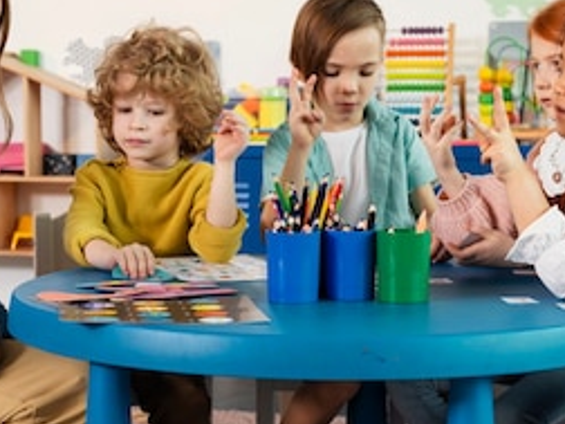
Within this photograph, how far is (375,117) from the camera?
8.44 ft

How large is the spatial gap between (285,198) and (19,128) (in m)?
3.10

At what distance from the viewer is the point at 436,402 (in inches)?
90.3

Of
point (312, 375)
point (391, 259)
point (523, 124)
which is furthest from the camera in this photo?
point (523, 124)

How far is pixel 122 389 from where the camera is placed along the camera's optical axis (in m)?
1.71

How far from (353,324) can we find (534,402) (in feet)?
2.26

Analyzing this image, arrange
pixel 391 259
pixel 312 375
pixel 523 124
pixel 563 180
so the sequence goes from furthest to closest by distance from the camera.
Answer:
1. pixel 523 124
2. pixel 563 180
3. pixel 391 259
4. pixel 312 375

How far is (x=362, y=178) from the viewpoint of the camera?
254cm

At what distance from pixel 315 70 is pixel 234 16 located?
6.72 ft

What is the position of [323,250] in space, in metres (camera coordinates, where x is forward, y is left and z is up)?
(1.80, -0.06, -0.05)

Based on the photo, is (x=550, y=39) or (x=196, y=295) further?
(x=550, y=39)

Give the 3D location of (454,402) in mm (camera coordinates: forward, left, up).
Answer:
(1612, -207, -230)

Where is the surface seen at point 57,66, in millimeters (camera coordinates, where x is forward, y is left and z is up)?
(4661, 778, 502)

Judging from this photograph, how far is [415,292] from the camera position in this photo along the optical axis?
1771mm

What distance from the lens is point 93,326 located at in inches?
63.5

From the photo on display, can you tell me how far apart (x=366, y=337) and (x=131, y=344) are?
0.92 ft

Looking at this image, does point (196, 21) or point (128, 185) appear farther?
point (196, 21)

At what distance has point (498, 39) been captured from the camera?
4.31m

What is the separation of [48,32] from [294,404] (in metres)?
2.59

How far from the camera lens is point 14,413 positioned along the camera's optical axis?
7.19ft

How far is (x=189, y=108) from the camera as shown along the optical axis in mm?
2408

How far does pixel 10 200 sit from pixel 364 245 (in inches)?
126

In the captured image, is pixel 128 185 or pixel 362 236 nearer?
pixel 362 236
